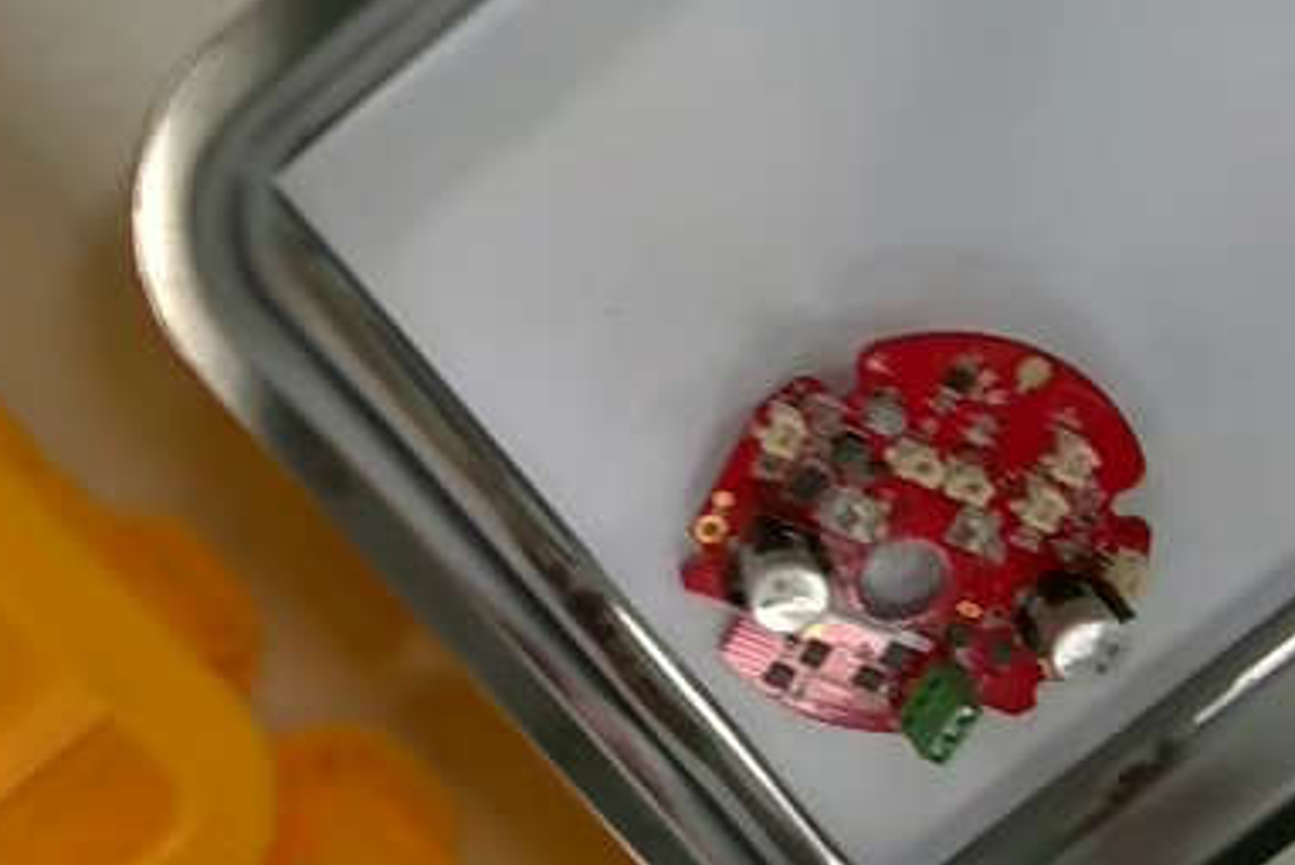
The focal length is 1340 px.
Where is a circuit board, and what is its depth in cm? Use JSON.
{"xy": [947, 534], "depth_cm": 26.7}
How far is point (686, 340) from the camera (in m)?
0.262
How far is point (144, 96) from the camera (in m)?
0.242
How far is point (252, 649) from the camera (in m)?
0.269
